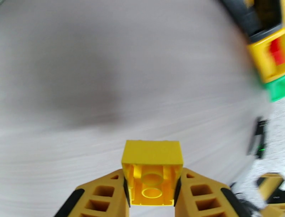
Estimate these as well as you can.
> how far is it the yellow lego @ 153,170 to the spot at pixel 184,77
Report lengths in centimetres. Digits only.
10.0
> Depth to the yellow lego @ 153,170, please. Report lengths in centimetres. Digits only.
7.4
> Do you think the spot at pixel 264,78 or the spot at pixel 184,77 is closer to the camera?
spot at pixel 184,77
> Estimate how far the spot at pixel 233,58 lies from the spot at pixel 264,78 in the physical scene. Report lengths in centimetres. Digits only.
9.0
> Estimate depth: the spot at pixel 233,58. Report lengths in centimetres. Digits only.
18.2
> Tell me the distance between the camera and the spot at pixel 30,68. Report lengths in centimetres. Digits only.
7.6
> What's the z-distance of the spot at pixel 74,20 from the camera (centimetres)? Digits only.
8.1
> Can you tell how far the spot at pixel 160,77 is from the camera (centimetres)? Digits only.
13.1
